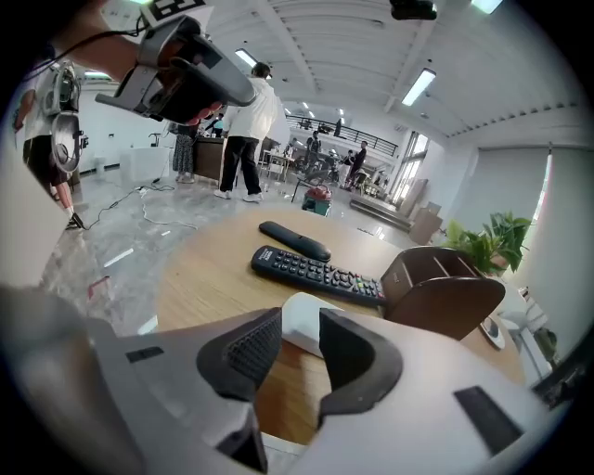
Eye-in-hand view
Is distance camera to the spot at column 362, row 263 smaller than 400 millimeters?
Yep.

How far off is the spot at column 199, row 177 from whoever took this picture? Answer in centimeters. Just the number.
226.0

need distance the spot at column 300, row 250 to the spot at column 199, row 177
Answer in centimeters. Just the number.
305.0

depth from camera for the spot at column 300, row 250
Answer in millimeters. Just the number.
248

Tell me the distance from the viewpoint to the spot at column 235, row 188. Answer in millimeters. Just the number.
2150

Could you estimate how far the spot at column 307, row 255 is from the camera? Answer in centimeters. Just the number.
24.4

